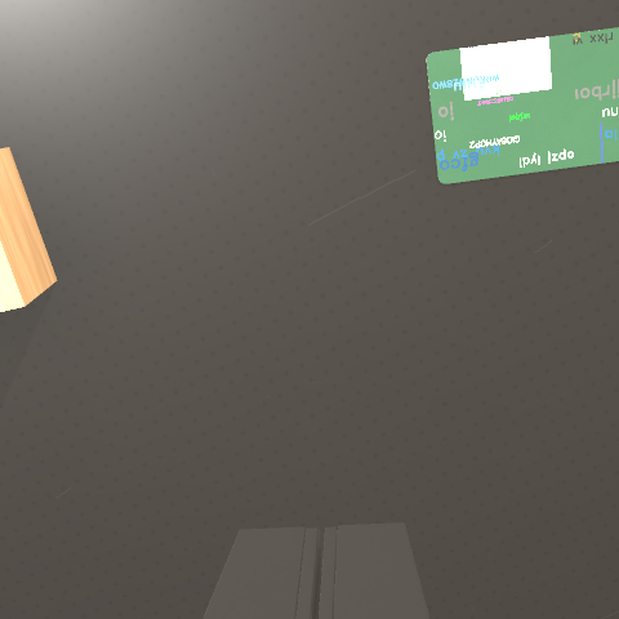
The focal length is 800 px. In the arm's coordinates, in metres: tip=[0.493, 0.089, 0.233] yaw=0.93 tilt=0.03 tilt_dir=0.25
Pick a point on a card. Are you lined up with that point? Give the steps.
Card: at (534, 105)
Where the gripper would land: (334, 212)
Error right in the image ~ 0.085 m
Error up in the image ~ 0.042 m
Image right, in the arm's axes = (cos(yaw), sin(yaw)) = (cos(0.93), sin(0.93)) = (0.598, 0.802)
Image up, in the arm's axes = (-sin(yaw), cos(yaw)) = (-0.802, 0.598)
Move = error right * image right + error up * image up = 0.085 * (0.598, 0.802) + 0.042 * (-0.802, 0.598) = (0.017, 0.093) m
New position = tip + move = (0.493, 0.089) + (0.017, 0.093) = (0.510, 0.182) m
Distance to move = sqrt(0.017**2 + 0.093**2) = 0.095 m
Lined up (within 0.02 m)? 0.095 >= 0.02, so no
